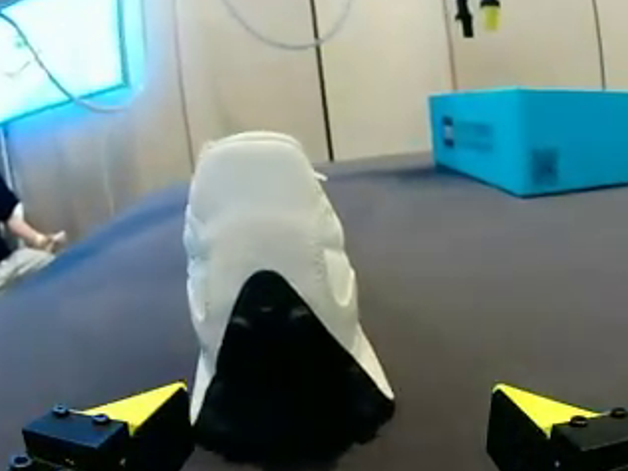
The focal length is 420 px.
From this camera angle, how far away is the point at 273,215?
0.140 metres

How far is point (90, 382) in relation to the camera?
8.60 inches

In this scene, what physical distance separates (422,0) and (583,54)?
0.850 m

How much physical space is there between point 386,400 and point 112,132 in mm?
2146

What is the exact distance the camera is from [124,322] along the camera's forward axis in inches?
11.67

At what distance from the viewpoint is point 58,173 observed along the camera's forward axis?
1.954 meters

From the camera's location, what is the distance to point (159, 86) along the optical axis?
190.7 centimetres

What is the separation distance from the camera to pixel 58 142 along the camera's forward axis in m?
1.913

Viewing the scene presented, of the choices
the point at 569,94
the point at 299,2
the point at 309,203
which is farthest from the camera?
the point at 299,2

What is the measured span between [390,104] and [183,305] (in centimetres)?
168.7

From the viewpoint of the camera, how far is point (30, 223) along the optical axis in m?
2.014

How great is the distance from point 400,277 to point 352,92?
158.2 centimetres

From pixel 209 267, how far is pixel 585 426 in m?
0.122

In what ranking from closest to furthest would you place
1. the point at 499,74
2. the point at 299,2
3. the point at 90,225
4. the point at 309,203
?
the point at 309,203, the point at 299,2, the point at 499,74, the point at 90,225

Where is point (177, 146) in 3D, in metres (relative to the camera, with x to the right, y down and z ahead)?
(-0.682, -0.445, 1.983)

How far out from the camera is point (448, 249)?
35.7 centimetres

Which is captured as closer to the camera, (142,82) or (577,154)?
(577,154)

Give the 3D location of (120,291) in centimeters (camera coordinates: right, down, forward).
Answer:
(-18.3, 5.1, 36.2)

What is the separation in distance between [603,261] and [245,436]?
0.295 meters

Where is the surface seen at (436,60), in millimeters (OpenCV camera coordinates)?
(576, -844, 1826)

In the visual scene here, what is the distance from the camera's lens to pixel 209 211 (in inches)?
5.59

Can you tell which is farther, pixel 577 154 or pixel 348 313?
pixel 577 154
